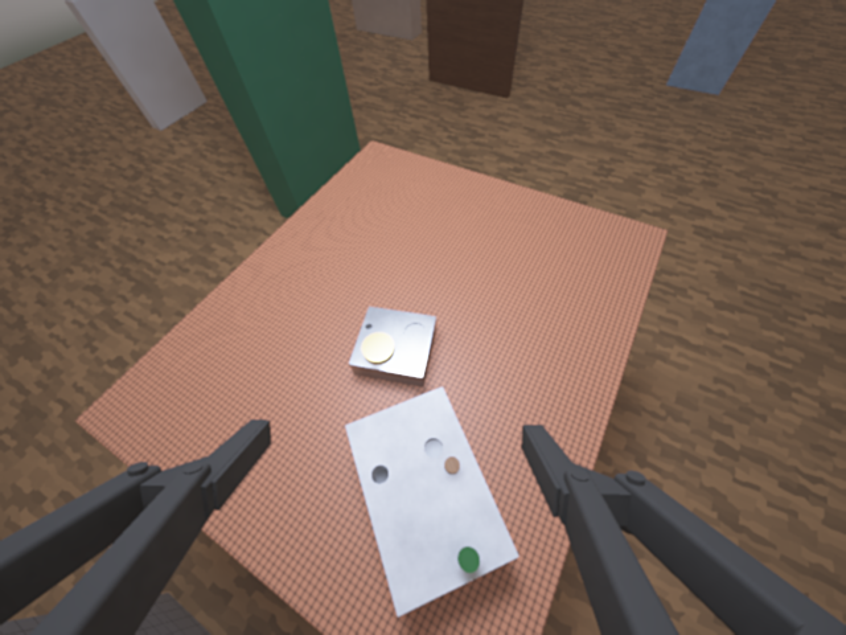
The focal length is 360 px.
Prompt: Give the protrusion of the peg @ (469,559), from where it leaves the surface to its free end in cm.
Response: 1.8 cm.

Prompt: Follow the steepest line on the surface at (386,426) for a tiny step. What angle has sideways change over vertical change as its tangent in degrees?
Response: 90°.

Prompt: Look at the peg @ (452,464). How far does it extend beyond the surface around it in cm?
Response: 0.9 cm.

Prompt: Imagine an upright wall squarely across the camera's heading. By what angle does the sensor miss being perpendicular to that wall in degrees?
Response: 32°.

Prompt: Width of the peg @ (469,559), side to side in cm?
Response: 2.2 cm.

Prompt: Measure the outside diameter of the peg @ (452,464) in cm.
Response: 1.9 cm.

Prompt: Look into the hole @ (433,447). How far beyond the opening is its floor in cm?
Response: 1.0 cm.

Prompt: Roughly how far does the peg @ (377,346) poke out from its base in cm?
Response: 1.5 cm.

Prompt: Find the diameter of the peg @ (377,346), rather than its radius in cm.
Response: 4.9 cm.

